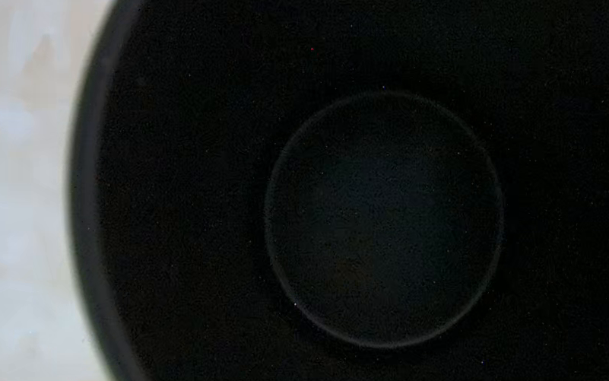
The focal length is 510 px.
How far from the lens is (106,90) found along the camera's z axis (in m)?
0.06

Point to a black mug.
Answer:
(410, 187)

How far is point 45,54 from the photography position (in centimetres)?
18.6

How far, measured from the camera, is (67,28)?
186mm

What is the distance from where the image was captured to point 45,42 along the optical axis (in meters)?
0.19

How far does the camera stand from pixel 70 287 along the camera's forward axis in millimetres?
176
